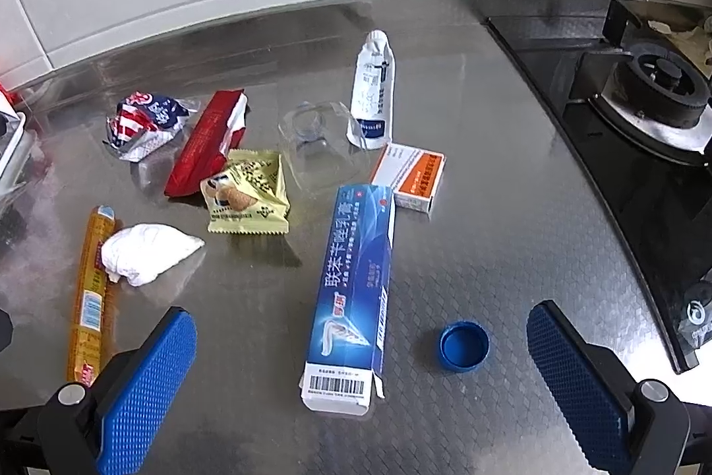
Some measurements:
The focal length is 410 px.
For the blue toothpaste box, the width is 4.4 centimetres.
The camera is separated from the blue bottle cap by 24.0 centimetres.
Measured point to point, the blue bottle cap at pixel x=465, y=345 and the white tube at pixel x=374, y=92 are 25.9 centimetres apart.
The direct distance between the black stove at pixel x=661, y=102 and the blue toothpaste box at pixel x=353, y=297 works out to 35.5 centimetres.
